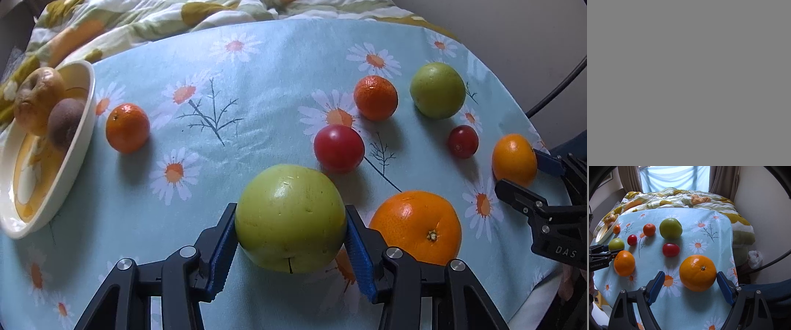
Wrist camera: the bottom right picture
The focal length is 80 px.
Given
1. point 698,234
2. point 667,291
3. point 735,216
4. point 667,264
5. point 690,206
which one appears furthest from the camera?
point 690,206

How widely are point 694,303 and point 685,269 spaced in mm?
68

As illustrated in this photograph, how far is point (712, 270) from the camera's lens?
0.103 meters

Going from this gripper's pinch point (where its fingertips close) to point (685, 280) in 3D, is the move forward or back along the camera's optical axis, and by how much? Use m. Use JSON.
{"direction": "back", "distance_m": 0.027}

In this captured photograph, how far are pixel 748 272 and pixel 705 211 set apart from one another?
1.643ft

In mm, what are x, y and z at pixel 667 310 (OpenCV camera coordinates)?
(-41, 104, 105)

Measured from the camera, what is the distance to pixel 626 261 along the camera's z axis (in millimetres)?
112

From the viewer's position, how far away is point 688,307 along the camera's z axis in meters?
0.110

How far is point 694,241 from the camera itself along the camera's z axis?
0.183 meters

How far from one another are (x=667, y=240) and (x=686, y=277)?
117mm

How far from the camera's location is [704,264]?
4.03 inches

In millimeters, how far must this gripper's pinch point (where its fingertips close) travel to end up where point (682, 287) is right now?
30

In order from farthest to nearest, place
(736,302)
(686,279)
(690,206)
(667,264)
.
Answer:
(690,206) > (667,264) > (686,279) > (736,302)

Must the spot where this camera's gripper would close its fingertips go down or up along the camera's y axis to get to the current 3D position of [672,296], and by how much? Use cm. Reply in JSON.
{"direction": "down", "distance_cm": 4.3}

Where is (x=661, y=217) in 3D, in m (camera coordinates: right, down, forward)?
(-0.098, -0.119, 0.236)

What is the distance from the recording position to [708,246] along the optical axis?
0.177m

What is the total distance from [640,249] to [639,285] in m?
0.090

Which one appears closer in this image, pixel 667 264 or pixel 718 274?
pixel 718 274

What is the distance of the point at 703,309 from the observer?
0.354 ft

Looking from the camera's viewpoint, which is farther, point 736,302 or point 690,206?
point 690,206

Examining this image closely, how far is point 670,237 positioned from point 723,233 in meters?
0.134

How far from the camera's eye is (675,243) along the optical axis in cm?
17.9

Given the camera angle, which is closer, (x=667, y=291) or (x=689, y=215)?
(x=667, y=291)

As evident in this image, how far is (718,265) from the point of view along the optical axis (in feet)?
0.495

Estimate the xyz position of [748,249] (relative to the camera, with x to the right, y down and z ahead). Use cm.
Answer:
(59.1, -2.9, 62.1)

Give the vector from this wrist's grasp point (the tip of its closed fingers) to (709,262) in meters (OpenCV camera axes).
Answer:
(0.026, -0.021, -0.022)

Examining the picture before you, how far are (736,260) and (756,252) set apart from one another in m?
0.216
